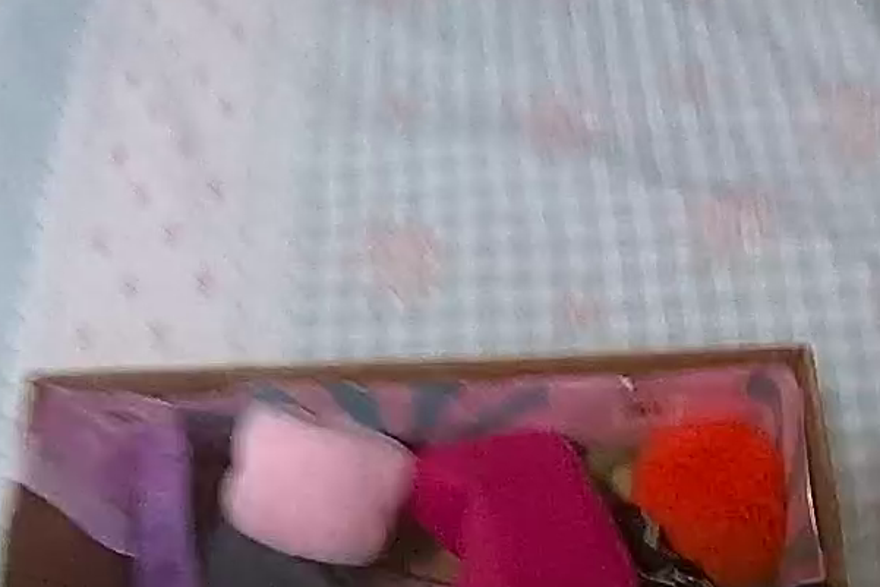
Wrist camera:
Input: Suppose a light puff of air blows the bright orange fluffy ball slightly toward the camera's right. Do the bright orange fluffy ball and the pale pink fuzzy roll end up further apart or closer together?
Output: further apart
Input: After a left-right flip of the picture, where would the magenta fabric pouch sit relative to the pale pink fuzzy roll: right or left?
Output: left
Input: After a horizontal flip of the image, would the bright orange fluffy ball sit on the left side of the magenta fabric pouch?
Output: yes
